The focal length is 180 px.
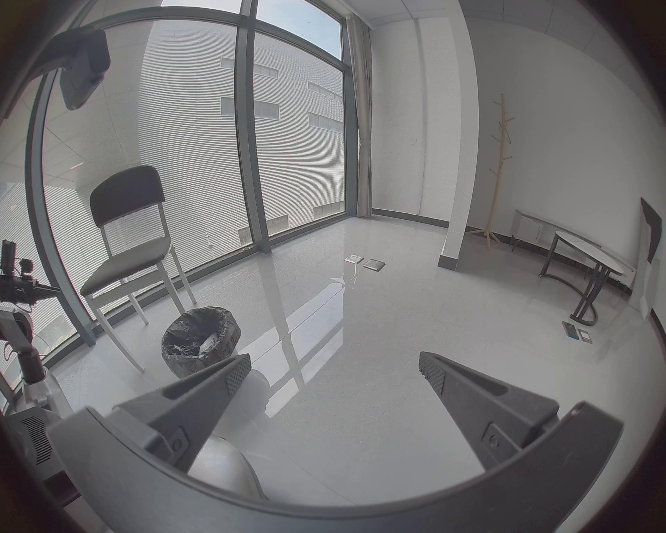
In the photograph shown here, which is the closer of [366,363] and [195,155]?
[366,363]

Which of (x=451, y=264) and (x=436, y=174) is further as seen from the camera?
(x=436, y=174)

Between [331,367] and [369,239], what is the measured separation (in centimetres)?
132.8

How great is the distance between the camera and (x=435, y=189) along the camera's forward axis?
2.02 metres

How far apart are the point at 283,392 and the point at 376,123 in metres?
2.92

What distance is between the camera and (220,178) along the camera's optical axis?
44.74 inches

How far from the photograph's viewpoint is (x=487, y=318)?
2.444 ft

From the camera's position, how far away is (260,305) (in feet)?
2.99

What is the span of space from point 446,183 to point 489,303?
1726mm

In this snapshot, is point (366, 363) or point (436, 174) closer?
point (366, 363)

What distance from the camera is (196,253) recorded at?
3.757 ft

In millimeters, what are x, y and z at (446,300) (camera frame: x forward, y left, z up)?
(898, -648, -192)

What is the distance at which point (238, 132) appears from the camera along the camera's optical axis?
1076 mm

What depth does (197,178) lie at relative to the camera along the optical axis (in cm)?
100.3

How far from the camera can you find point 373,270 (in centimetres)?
120.9

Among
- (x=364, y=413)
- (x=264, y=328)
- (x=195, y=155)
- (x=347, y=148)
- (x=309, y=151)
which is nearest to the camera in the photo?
(x=364, y=413)

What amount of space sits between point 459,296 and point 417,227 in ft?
4.60

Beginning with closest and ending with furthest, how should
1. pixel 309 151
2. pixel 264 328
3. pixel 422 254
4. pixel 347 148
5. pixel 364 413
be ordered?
1. pixel 364 413
2. pixel 264 328
3. pixel 422 254
4. pixel 309 151
5. pixel 347 148

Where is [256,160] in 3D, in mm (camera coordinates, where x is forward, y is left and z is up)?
(1159, 561, 792)

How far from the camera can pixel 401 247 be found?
1542 mm

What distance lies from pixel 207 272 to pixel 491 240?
299.4 cm

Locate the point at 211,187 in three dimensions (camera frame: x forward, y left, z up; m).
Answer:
(1.105, 0.890, 0.581)

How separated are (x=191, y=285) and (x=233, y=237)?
1.678 ft
